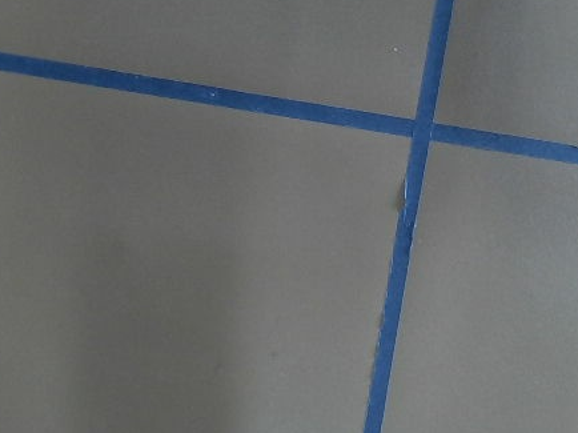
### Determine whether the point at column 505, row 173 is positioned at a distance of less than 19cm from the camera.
no

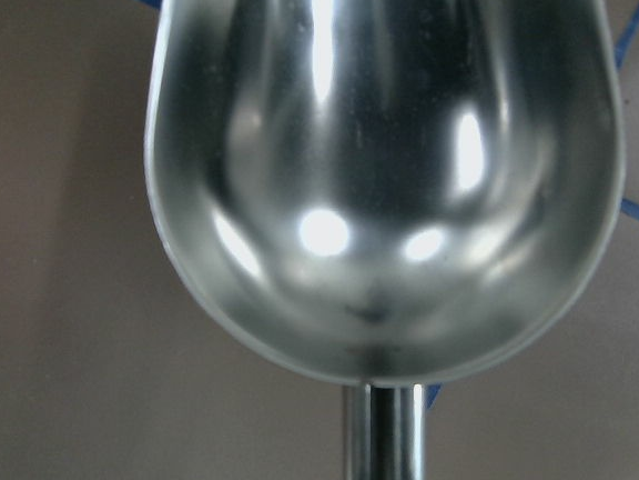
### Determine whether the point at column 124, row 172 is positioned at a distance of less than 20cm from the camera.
no

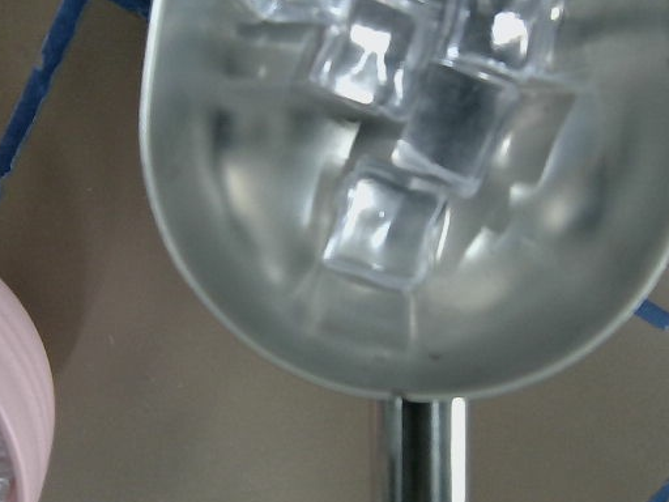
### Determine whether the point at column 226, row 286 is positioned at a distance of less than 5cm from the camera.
no

